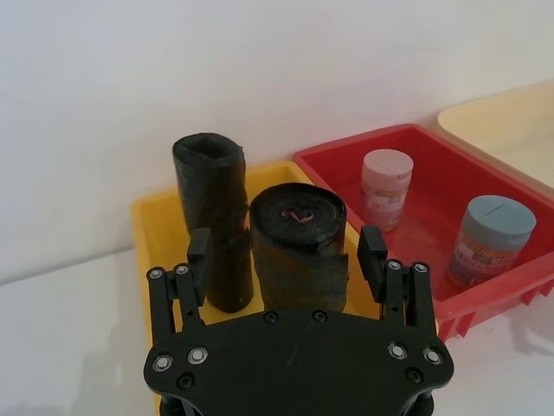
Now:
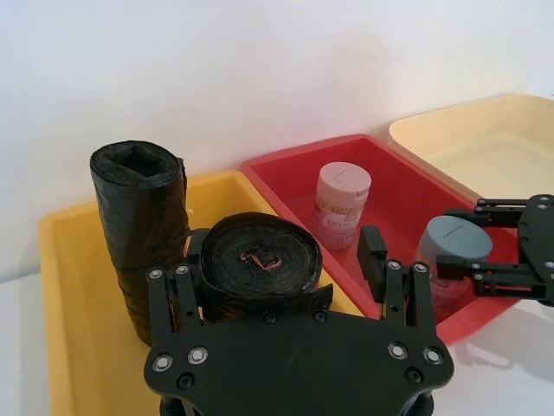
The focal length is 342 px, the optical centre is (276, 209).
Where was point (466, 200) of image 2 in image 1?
[513, 182]
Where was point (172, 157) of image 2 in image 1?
[234, 144]
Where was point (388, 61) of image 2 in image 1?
[432, 50]
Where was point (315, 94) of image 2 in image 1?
[359, 88]
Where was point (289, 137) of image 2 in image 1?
[336, 129]
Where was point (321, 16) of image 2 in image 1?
[362, 17]
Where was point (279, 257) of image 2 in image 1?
[311, 213]
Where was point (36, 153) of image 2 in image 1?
[130, 150]
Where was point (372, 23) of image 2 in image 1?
[413, 17]
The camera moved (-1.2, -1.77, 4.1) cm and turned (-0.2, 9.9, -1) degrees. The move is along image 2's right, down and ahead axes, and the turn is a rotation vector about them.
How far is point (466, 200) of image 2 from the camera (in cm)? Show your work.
In image 1: (513, 182)
Lens distortion: small
Corrected for the turn = (513, 182) rotated by (0.2, -9.9, 1) degrees = (435, 187)
Disparity in x = 435 − 466 = -31 px
Pixels from centre = 435 − 276 = 159 px
Depth = (focal length × move right − pixels from centre × move ahead) / disparity = (342 × (-1.2) − 159 × 4.1) / (-31) = (-410.4 − 651.9) / (-31) = -1062.3 / (-31) = 34.3 cm
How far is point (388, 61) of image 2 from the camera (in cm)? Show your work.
In image 1: (432, 50)
Lens distortion: small
Corrected for the turn = (432, 50) rotated by (0.2, -9.9, 1) degrees = (368, 60)
Disparity in x = 368 − 388 = -20 px
Pixels from centre = 368 − 276 = 92 px
Depth = (focal length × move right − pixels from centre × move ahead) / disparity = (342 × (-1.2) − 92 × 4.1) / (-20) = (-410.4 − 377.2) / (-20) = -787.6 / (-20) = 39.4 cm
